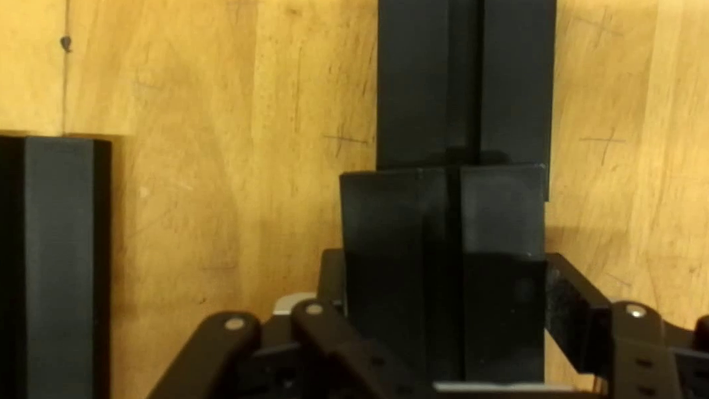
<question>If you measured from the camera, how much farther would the spot at pixel (179, 27) be than the grooved black bar at (501, 227)? Reply in plain English.</question>
<answer>The difference in camera distance, the spot at pixel (179, 27) minus the grooved black bar at (501, 227), is 4.2 centimetres.</answer>
<question>When you look at this picture and think about how far things are from the camera, which would you say is nearer, the spot at pixel (383, 313) or the spot at pixel (15, 118)? Reply in plain English.</question>
<answer>Of the spot at pixel (383, 313) and the spot at pixel (15, 118), nearest the camera position is the spot at pixel (383, 313).</answer>
<question>How far from the camera would you say the spot at pixel (222, 292) is? Reply in plain English.</question>
<answer>The spot at pixel (222, 292) appears at a camera distance of 20.0 centimetres.</answer>
<question>What distance separates the spot at pixel (41, 14) from the camera? Reply in plain English.</question>
<answer>Along the camera's viewing axis, the spot at pixel (41, 14) is 19.5 centimetres out.</answer>
